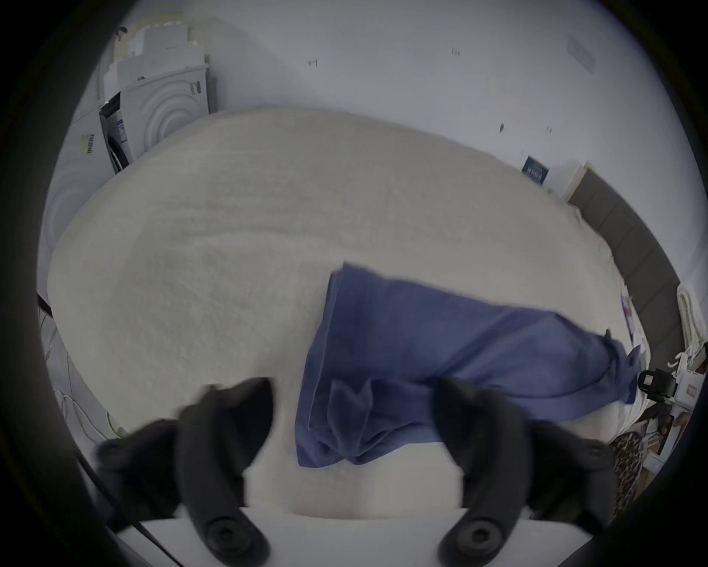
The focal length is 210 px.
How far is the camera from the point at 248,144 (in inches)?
14.52

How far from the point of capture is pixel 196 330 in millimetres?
144

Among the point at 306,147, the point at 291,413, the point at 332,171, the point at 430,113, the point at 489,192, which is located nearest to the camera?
the point at 291,413

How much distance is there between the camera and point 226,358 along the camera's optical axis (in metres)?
0.139

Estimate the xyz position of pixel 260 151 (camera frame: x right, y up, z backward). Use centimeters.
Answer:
(-19.4, 27.4, -34.5)

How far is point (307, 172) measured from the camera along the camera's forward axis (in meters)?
0.303

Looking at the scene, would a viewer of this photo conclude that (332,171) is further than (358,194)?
Yes

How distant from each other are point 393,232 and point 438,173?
263 millimetres

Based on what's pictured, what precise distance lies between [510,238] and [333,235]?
1.021ft

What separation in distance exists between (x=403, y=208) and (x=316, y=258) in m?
0.154

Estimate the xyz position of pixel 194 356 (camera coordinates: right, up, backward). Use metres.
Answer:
(-0.132, -0.060, -0.133)

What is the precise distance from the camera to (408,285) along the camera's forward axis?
0.180 metres

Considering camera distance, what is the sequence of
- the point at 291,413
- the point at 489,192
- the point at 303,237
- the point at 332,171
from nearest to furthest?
the point at 291,413, the point at 303,237, the point at 332,171, the point at 489,192

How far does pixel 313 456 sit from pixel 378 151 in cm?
51.3

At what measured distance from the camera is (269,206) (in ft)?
0.802

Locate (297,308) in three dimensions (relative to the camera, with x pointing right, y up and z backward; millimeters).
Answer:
(-49, -21, -174)

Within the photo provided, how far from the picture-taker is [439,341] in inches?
6.32

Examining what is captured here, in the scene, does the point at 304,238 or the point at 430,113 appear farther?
the point at 430,113

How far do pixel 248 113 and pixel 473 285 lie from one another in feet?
3.402

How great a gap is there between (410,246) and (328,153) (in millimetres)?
275

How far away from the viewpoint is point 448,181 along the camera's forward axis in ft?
1.235

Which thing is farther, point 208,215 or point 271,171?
point 271,171

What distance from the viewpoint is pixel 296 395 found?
5.30 inches
